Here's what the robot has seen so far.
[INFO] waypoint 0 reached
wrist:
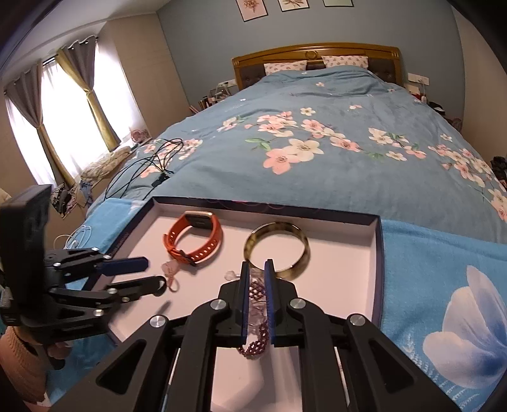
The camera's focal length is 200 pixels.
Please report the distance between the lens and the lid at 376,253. roughly 5.3 inches
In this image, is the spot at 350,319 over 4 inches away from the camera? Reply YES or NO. NO
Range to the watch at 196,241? roughly 8.7 inches
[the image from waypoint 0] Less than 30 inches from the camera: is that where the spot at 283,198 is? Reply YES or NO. YES
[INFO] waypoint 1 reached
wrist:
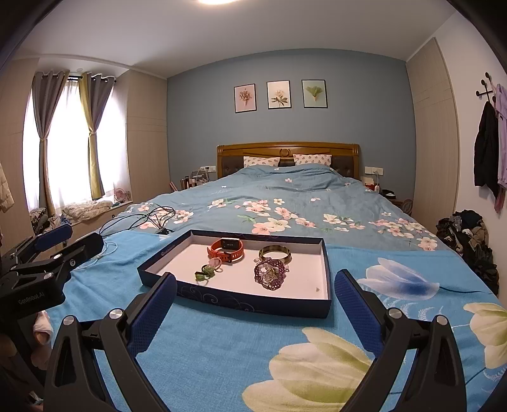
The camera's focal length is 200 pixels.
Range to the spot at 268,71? roughly 78.6 inches
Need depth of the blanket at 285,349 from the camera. roughly 6.9 inches
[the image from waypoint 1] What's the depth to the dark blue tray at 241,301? roughly 9.2 inches
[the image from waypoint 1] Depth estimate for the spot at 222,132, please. roughly 96.4 inches
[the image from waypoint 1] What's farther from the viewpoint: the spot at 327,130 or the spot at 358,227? the spot at 327,130
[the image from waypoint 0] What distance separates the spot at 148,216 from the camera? roughly 10.5 inches
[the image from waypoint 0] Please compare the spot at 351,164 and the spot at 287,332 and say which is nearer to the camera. the spot at 287,332
